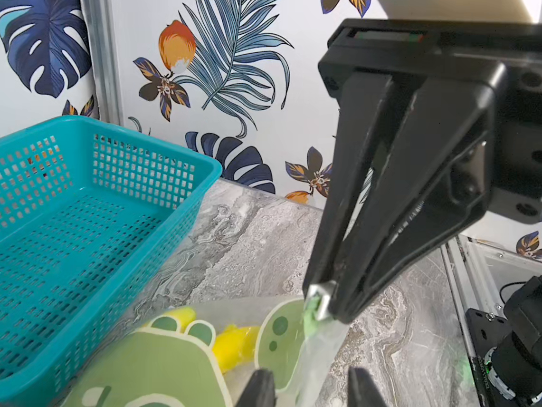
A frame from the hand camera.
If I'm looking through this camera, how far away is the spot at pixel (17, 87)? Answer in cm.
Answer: Approx. 56 centimetres.
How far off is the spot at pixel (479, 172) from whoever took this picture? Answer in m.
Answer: Approx. 0.11 metres.
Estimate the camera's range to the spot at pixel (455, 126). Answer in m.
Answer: Approx. 0.09 metres.
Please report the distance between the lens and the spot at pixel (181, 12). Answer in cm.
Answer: Approx. 60 centimetres.
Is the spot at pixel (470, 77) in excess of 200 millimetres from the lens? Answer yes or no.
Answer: No.
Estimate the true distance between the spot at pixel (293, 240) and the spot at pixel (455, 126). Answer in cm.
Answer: Approx. 47 centimetres.
